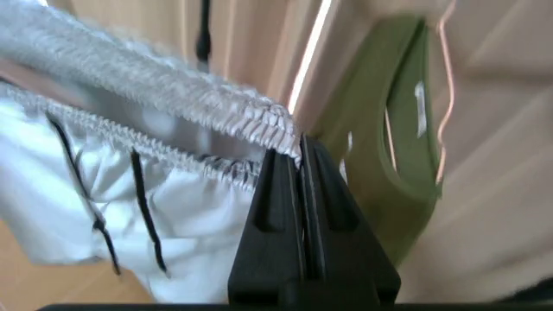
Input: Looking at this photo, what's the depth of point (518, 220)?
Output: About 62.9 cm
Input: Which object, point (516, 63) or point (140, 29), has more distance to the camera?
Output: Point (140, 29)
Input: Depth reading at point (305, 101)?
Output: About 71.0 cm
